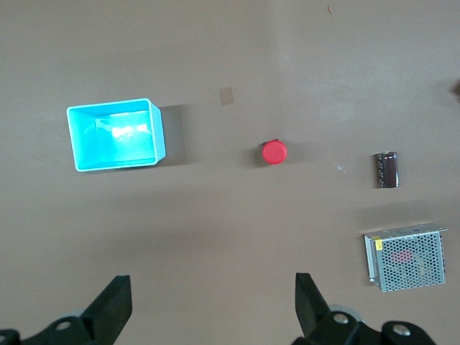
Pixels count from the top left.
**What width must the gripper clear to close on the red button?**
0.037m

